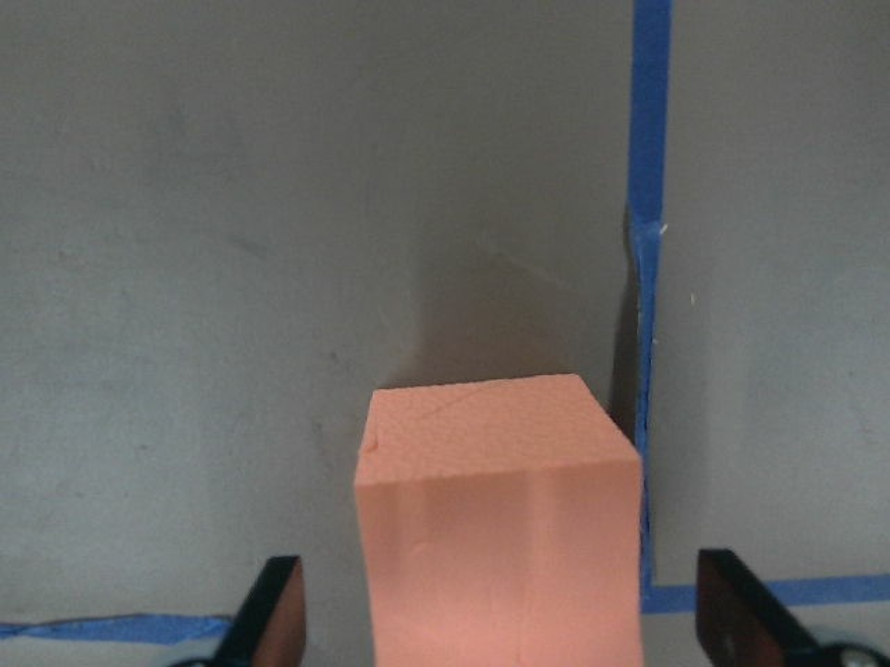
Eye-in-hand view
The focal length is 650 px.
**From where this photo was taken, how far away is the orange block?**
0.128 meters

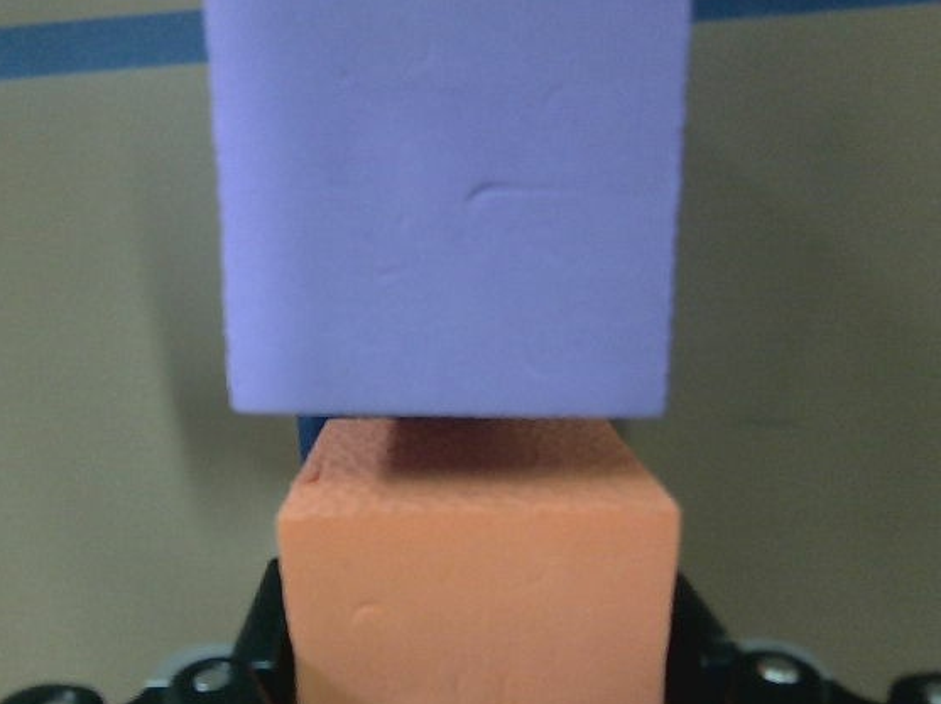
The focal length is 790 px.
**From where this photo was taken, how far away is the orange block @ (477, 568)?**
0.115 meters

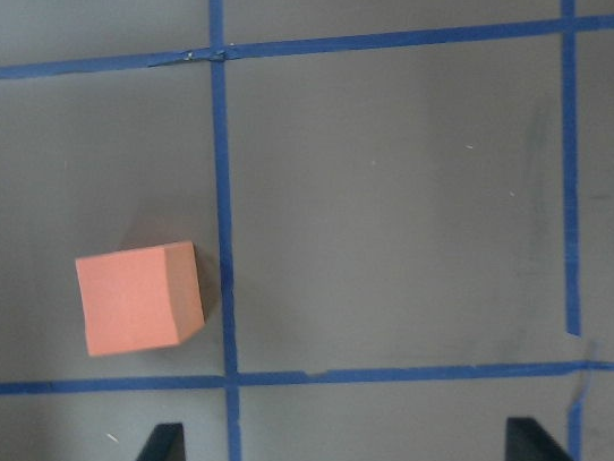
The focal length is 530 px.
**From where this photo was taken, how far away is the orange block?**
0.323 meters

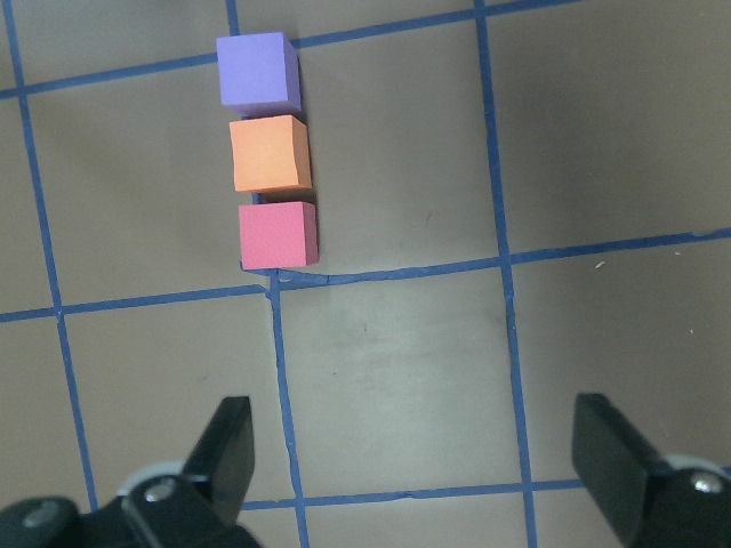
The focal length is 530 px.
**From where this photo was taken, how far away is the orange block @ (270, 147)?**
0.474 meters

